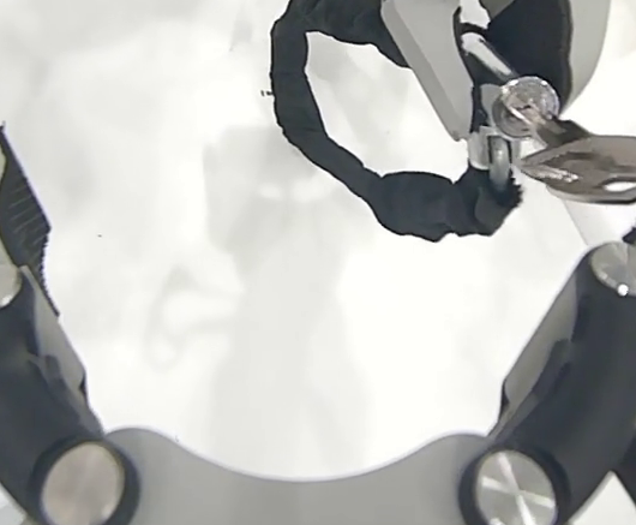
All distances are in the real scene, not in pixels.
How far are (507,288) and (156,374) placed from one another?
261 mm

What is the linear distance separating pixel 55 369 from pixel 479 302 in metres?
0.40

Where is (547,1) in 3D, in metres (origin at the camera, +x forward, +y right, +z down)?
(0.146, 0.063, -0.070)

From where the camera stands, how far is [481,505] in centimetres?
6.4

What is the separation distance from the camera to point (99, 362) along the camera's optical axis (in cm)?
43.1

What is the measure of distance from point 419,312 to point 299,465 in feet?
0.45

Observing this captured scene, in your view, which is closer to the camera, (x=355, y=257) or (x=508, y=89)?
(x=508, y=89)

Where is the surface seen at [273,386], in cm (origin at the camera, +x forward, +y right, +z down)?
(44.5, -3.6, 8.5)

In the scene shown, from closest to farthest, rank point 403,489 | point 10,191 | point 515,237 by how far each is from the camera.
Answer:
1. point 403,489
2. point 10,191
3. point 515,237

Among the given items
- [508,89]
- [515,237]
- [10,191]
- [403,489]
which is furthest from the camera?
[515,237]

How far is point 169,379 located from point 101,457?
1.262 feet

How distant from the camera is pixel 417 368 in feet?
1.48

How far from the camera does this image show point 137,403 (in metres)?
0.44

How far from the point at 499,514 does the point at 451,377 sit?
0.40 meters

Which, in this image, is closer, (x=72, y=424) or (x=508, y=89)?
(x=72, y=424)

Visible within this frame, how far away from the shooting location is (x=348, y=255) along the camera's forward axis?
0.43 metres

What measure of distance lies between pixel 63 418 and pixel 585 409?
0.06 meters

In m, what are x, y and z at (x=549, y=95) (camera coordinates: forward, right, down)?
(0.149, 0.061, -0.043)

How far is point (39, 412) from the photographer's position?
0.245 ft

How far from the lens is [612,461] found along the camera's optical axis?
7.1cm

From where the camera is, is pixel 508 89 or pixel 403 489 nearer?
pixel 403 489

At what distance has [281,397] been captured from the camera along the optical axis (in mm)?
447

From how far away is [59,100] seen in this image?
395mm
